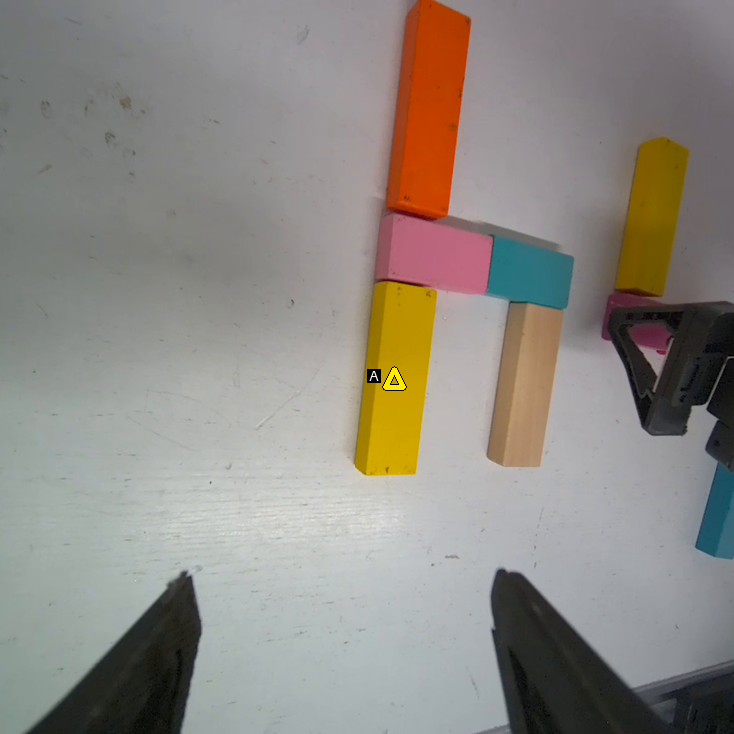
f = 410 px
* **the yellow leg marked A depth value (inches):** 7.9
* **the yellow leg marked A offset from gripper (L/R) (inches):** right: 0.8
